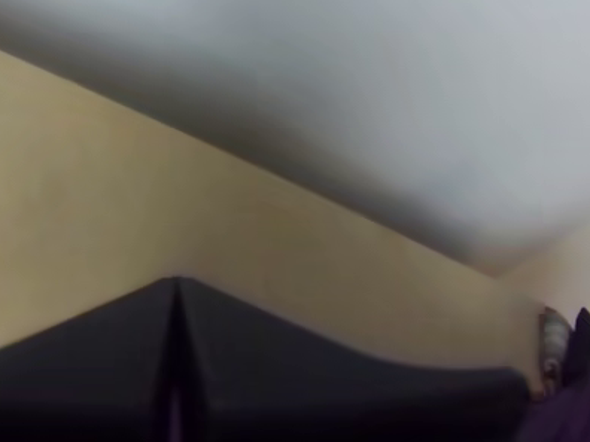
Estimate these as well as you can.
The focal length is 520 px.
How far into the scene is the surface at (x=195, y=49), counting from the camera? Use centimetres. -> 45.5
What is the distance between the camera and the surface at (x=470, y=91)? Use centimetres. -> 58.8
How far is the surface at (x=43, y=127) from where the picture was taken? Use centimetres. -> 19.8
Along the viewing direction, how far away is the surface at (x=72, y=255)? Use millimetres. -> 182
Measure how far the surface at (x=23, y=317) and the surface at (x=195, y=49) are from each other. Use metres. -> 0.358
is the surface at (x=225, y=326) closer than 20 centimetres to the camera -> yep
